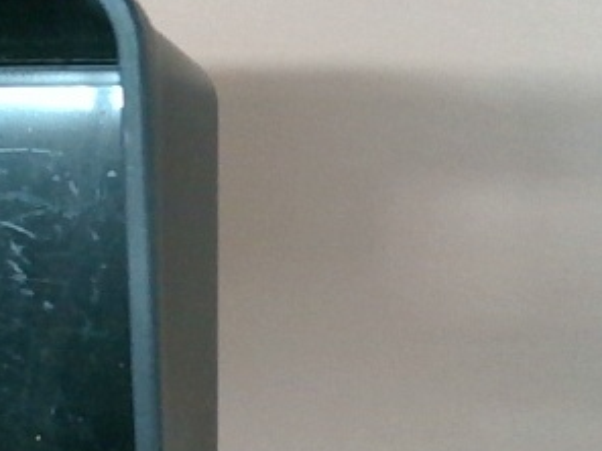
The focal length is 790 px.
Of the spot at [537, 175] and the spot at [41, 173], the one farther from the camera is the spot at [537, 175].
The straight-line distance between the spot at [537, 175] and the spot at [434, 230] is 4.2 cm.
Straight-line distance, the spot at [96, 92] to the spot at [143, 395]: 9.2 cm.
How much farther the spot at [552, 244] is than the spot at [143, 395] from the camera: 19.3 cm.
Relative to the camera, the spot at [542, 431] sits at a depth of 33.1 cm.
